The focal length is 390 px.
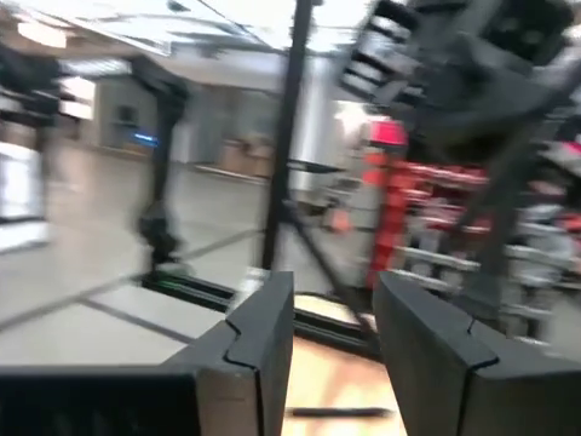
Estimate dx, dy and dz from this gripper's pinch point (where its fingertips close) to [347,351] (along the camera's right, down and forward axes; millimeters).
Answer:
(88, 212, 564)

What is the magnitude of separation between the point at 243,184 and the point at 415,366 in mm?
6337

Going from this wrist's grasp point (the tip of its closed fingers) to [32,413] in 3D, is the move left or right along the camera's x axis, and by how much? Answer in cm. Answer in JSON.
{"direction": "left", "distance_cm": 3.5}

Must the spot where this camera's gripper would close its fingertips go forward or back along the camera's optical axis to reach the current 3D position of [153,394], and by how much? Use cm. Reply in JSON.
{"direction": "back", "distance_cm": 7.5}

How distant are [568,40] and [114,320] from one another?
8.210ft

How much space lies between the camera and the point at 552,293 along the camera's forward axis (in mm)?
1972

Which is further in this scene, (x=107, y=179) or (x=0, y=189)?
(x=107, y=179)

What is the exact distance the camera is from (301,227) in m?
0.670

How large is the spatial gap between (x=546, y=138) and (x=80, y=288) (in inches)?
116.05

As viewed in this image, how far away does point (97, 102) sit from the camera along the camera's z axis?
5352 mm

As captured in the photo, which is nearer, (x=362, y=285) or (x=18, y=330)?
(x=18, y=330)

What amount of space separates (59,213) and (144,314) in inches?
96.27

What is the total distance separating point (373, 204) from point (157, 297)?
1.613m

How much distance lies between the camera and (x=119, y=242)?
3641 mm

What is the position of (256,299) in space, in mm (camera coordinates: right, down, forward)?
(-7, 18, 84)

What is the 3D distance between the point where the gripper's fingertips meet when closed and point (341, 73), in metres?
0.179

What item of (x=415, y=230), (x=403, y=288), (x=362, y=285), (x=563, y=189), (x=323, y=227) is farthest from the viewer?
(x=323, y=227)

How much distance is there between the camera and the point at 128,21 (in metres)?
5.277

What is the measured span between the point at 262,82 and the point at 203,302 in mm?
5329

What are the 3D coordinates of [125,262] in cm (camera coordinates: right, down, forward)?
(-135.5, 36.3, 321.1)

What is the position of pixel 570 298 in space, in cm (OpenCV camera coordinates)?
(274.0, 78.8, 375.4)

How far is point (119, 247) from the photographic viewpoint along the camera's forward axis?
137.77 inches

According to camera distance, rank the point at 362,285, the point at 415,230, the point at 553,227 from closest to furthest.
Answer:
the point at 553,227
the point at 415,230
the point at 362,285

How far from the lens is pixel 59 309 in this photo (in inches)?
91.99

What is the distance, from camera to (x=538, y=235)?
1928 millimetres

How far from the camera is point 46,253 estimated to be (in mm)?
3123

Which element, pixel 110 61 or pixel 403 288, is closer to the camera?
pixel 403 288
